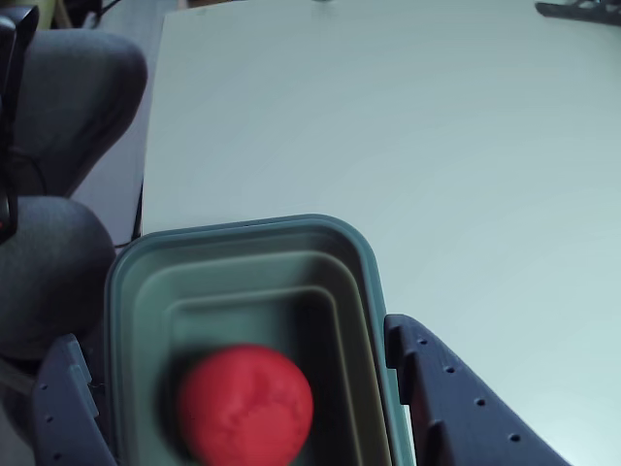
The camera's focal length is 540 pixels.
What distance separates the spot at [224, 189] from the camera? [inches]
About 12.7 inches.
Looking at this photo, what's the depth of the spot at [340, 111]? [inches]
It's 14.2 inches away.
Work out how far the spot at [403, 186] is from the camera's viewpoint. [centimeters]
Roughly 33.6 centimeters from the viewpoint.
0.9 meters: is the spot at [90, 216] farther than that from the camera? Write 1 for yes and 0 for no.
0
